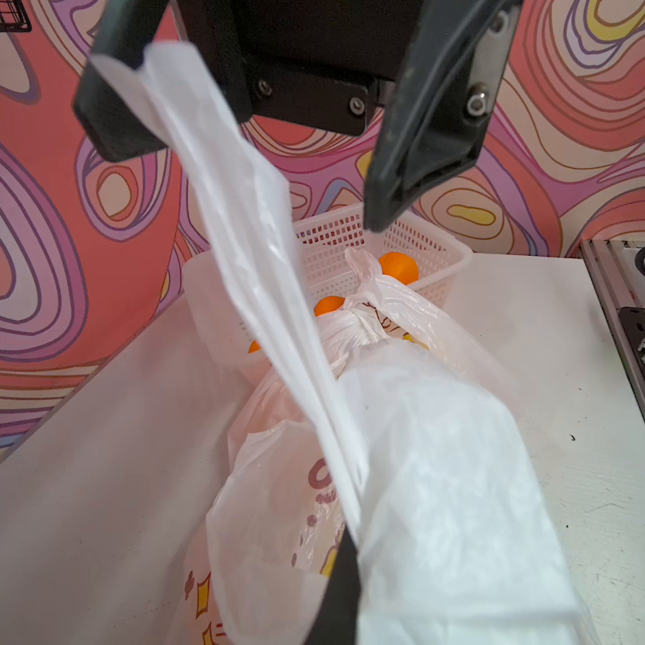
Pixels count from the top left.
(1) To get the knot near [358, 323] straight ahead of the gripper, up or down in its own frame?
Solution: down
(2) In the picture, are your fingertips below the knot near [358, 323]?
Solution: yes
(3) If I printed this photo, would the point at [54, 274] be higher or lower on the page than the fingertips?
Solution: higher
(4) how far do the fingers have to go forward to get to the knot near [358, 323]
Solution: approximately 20.9 centimeters
